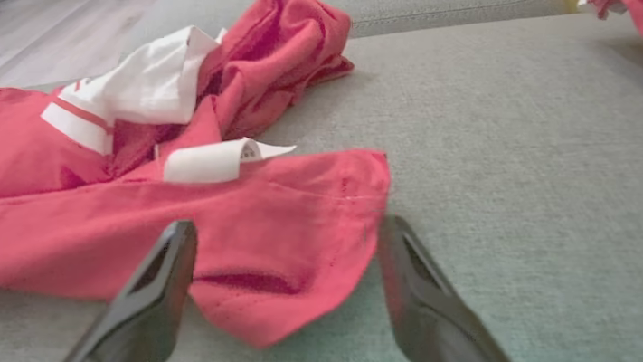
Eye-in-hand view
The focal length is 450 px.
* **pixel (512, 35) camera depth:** 31.3 cm
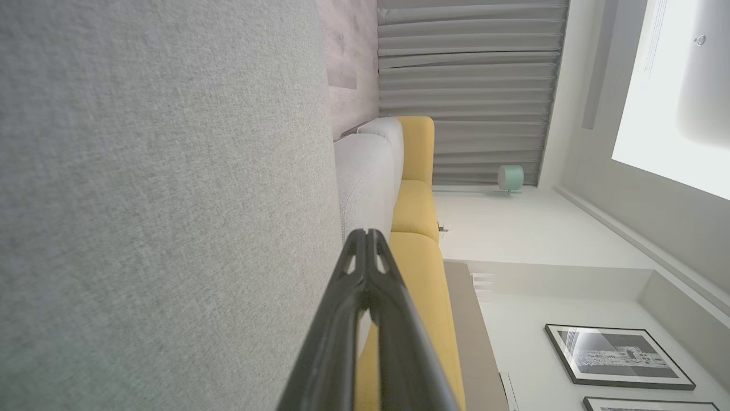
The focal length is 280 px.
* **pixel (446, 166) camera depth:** 366.9 cm
